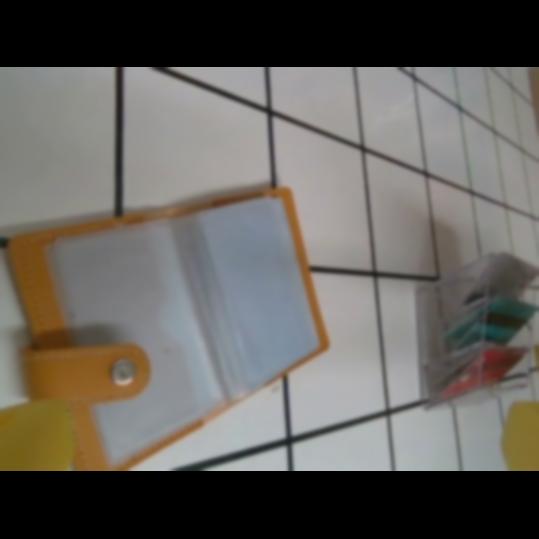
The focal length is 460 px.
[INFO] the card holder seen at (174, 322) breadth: 10.4 cm.
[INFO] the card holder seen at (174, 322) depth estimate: 21.0 cm.
